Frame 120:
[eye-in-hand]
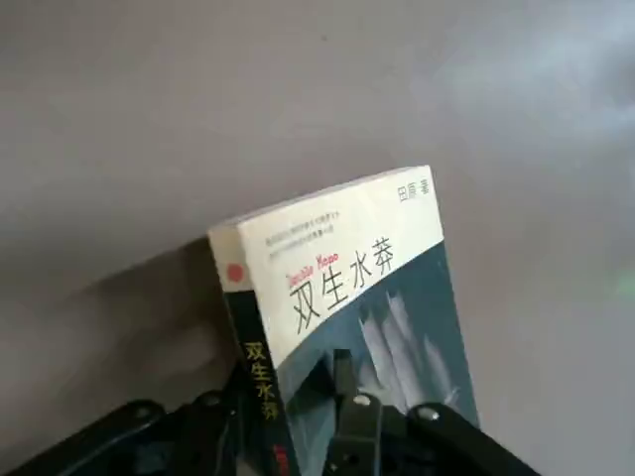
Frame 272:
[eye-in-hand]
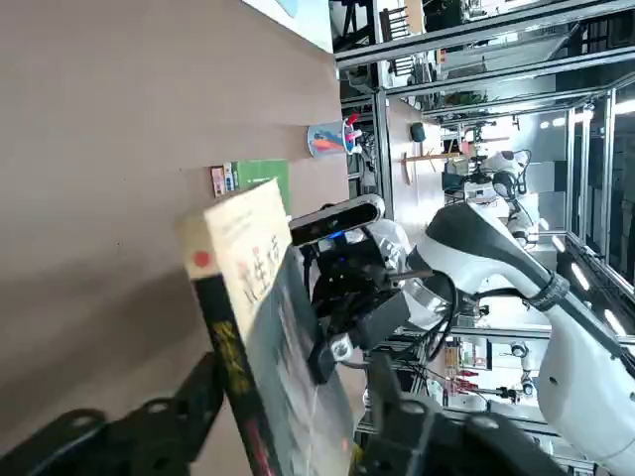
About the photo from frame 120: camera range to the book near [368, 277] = 16.2 cm.
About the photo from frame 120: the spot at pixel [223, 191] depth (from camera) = 16.9 cm.
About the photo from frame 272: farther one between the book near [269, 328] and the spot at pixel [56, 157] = The spot at pixel [56, 157].
